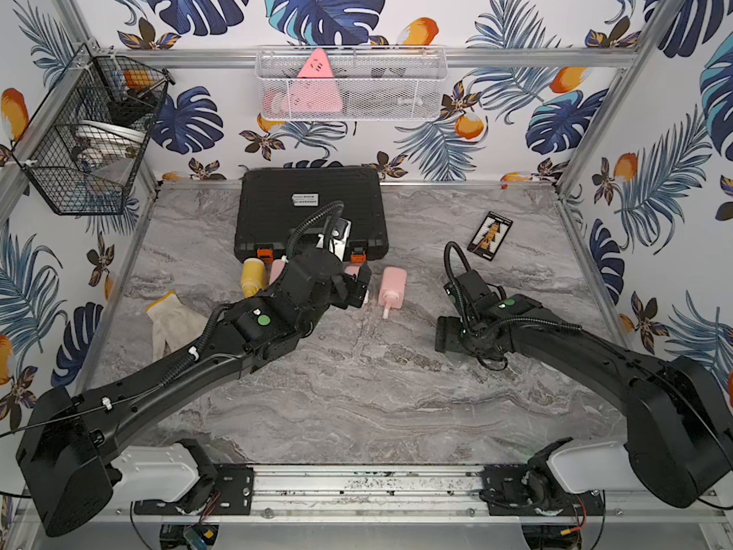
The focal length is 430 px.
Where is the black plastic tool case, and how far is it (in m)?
(271, 201), 1.109 m
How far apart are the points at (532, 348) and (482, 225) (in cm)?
58.1
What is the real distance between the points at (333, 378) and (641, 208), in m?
0.77
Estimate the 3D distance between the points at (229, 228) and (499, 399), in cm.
75.7
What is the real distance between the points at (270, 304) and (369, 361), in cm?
40.2
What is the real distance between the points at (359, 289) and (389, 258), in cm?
40.6
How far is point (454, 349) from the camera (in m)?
0.80
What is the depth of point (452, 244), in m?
0.78
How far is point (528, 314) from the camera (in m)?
0.62
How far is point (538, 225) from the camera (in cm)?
115.6
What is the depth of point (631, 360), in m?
0.48
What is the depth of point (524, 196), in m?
1.22
